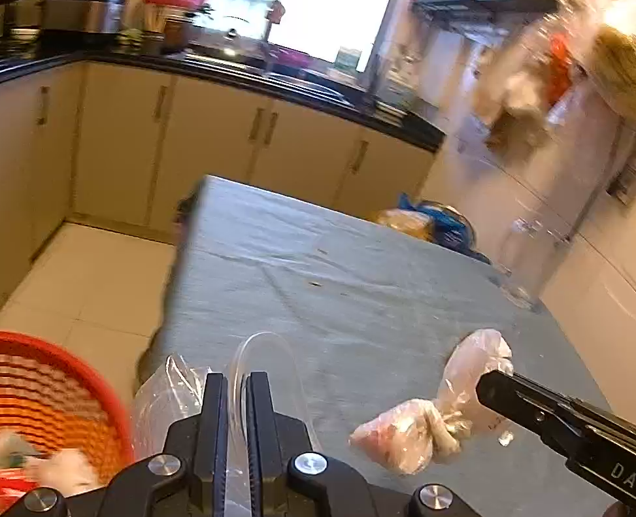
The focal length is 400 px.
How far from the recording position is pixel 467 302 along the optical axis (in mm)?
604

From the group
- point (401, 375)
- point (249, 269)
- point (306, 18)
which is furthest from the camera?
point (306, 18)

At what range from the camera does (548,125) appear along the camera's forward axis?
823 millimetres

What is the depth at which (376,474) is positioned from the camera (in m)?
0.275

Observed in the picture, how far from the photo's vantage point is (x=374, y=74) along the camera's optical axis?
1.878m

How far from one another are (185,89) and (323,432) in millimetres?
1387

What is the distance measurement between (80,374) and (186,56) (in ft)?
5.356

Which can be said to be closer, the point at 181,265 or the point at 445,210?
the point at 181,265

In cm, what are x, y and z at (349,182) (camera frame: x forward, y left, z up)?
(163.3, -13.4, 31.0)

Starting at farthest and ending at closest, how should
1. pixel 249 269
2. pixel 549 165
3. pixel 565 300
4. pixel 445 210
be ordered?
pixel 445 210
pixel 549 165
pixel 565 300
pixel 249 269

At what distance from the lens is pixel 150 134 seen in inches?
55.25

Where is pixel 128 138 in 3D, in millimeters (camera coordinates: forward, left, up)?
(1395, 721, 485)

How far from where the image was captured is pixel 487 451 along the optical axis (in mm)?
344

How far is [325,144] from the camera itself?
5.046 ft

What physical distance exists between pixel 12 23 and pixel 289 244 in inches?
59.06

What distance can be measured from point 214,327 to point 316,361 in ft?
0.321

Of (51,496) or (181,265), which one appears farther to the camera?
(181,265)

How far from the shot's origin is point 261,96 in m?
1.407

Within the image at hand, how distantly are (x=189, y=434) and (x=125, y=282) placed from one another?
1.473m

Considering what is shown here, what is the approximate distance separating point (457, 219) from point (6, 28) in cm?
175.1

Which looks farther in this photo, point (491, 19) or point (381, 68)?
point (381, 68)

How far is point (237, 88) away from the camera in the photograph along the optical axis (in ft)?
4.522

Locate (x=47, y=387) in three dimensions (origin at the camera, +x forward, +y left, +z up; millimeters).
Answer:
(246, 205, -100)
